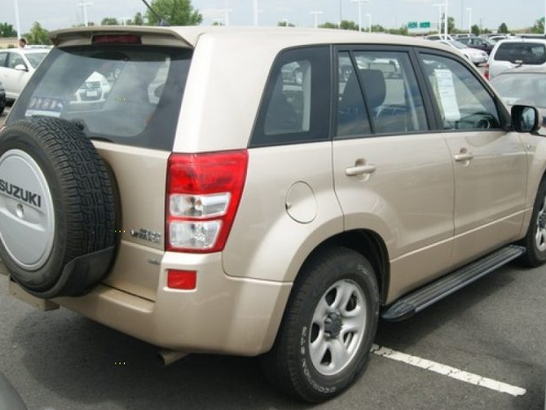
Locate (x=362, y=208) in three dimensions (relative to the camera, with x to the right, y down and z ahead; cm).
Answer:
(46, 2, 344)

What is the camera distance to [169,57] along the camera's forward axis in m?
3.19

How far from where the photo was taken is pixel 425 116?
4.08m

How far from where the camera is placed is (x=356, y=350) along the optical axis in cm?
360

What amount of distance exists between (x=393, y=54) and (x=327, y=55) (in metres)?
0.66

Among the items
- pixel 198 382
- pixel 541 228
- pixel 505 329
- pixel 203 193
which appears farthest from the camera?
pixel 541 228

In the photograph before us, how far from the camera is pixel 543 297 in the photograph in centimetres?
491

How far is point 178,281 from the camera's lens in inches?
115

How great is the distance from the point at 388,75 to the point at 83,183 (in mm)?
1937

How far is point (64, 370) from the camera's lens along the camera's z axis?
383 centimetres

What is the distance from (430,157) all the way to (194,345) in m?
1.82

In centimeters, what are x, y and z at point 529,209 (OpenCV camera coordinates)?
(197, 4, 511)

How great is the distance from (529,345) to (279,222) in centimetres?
206

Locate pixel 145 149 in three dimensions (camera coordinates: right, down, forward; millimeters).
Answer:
(-580, -254, 3073)

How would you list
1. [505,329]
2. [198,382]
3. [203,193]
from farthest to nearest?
[505,329] > [198,382] > [203,193]

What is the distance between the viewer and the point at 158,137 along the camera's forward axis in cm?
304

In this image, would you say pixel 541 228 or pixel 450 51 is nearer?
pixel 450 51

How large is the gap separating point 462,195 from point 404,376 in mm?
1225

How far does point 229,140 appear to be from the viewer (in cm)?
298

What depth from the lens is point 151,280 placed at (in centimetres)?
305

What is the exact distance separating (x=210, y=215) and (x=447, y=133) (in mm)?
1950

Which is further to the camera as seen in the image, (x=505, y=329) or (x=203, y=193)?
(x=505, y=329)

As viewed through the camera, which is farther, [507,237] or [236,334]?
[507,237]
